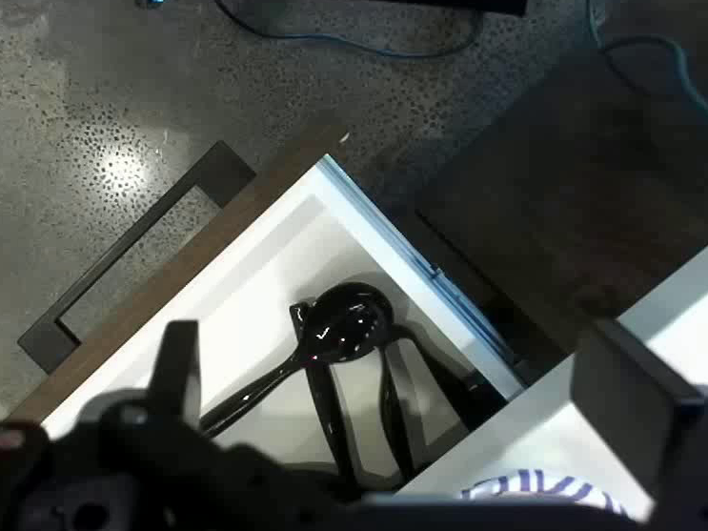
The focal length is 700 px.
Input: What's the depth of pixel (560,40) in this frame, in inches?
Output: The camera is 47.5 in from pixel (560,40).
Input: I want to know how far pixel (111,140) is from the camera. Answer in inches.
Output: Somewhere near 46.5 in.
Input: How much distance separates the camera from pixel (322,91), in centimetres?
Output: Looks like 119.1 cm.
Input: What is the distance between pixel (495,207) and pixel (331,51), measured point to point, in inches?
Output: ~20.4 in
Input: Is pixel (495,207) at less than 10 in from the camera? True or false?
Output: false
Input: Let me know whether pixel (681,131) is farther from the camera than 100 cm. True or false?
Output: false
